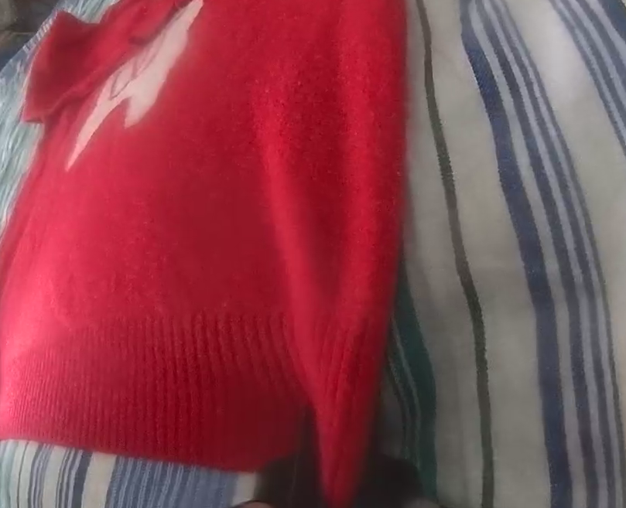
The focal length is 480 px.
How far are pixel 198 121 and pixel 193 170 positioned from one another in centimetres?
2.7

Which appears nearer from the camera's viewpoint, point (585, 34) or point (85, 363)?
point (585, 34)

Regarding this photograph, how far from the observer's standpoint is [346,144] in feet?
0.44

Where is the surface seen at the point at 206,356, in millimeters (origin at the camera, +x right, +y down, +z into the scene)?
(-31, 29, 131)

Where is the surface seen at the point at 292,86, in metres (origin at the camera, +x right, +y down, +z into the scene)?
(-0.007, -0.059, 0.159)

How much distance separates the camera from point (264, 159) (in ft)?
0.50

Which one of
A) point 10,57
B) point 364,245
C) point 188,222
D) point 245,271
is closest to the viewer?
point 364,245

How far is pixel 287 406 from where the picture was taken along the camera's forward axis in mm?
117

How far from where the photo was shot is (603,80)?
8.6cm

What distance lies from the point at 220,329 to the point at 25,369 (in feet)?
0.45

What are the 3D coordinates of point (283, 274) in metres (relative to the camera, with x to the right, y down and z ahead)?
(-0.008, 0.005, 0.129)

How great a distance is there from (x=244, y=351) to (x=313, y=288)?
0.090ft

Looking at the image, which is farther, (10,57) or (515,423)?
(10,57)

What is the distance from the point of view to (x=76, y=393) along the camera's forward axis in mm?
160

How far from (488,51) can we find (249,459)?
0.416 ft

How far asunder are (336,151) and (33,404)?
0.17m

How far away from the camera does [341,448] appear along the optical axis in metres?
0.09

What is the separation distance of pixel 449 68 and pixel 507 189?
1.82 inches

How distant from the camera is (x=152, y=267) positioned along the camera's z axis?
0.519 feet

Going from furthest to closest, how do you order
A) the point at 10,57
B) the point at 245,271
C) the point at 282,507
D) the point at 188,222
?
the point at 10,57 → the point at 188,222 → the point at 245,271 → the point at 282,507

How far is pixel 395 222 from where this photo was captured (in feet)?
0.37

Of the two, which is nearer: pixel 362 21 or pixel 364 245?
pixel 364 245

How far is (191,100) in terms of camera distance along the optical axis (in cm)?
19.7
